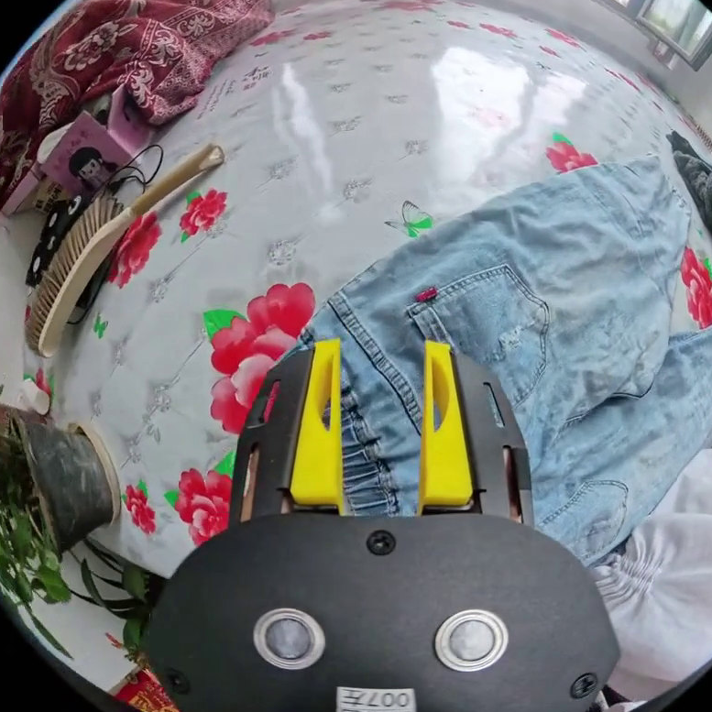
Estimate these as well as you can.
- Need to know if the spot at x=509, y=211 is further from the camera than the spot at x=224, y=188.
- no
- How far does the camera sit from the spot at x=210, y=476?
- 25.9 centimetres
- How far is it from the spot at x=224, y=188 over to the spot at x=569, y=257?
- 47.2 centimetres
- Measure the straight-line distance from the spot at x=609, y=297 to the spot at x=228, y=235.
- 49.6 centimetres
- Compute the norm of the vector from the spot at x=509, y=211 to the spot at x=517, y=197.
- 3.2 centimetres
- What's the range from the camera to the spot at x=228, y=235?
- 28.1 centimetres
